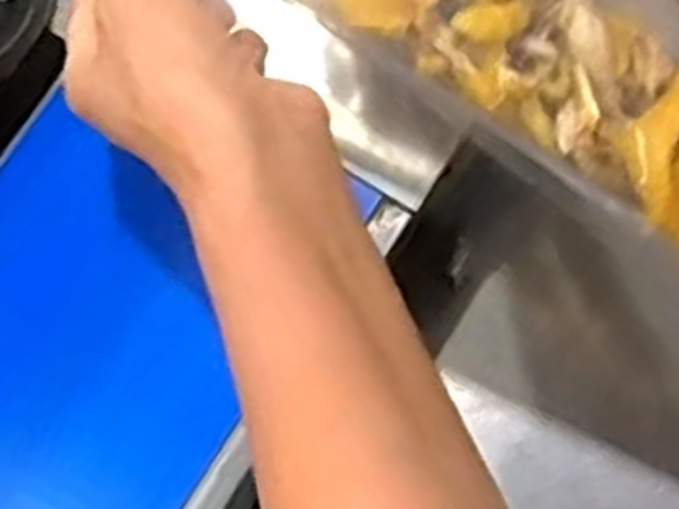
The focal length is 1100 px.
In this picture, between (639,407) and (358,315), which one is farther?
(639,407)

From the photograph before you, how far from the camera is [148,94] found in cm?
32.7

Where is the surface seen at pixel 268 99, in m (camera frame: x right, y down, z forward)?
(-0.021, -0.047, 0.331)

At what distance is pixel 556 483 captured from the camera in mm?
547

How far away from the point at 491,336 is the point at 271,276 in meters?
0.259

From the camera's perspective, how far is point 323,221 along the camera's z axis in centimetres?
32.7

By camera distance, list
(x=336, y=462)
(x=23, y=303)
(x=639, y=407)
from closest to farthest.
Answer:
(x=336, y=462) < (x=639, y=407) < (x=23, y=303)

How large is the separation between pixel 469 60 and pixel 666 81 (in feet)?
0.234

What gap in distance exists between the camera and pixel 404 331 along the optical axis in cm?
33.4

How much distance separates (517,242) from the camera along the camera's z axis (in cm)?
55.2

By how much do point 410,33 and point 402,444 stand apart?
0.135 m

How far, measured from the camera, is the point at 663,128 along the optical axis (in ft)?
1.170

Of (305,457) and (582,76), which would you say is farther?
(582,76)

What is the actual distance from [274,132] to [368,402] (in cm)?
8.3

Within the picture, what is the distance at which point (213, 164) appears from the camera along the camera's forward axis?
32.0 cm

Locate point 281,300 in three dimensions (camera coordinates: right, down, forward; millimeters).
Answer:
(-16, 13, 314)

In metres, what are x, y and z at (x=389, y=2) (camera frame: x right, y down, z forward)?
(0.017, -0.083, 0.356)

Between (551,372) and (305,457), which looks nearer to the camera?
(305,457)

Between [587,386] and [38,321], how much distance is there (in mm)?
579

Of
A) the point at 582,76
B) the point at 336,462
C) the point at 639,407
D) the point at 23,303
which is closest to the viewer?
the point at 336,462

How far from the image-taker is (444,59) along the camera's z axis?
0.361 m

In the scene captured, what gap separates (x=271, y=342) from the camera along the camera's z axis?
1.030ft

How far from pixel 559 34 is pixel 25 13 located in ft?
0.701
